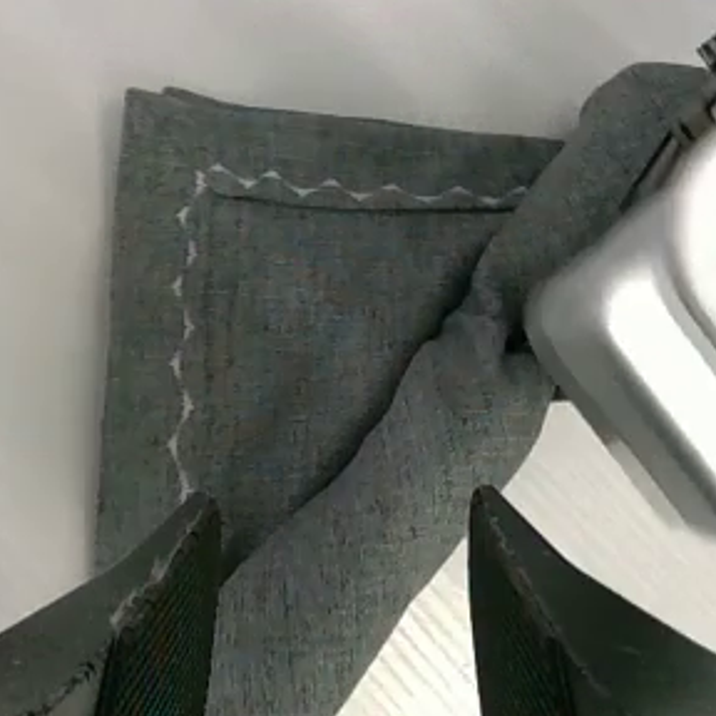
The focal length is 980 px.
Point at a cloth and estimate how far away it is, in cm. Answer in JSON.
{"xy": [324, 371], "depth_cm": 28.6}
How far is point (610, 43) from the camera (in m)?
0.343
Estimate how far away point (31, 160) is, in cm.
27.0
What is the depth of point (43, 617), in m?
0.098
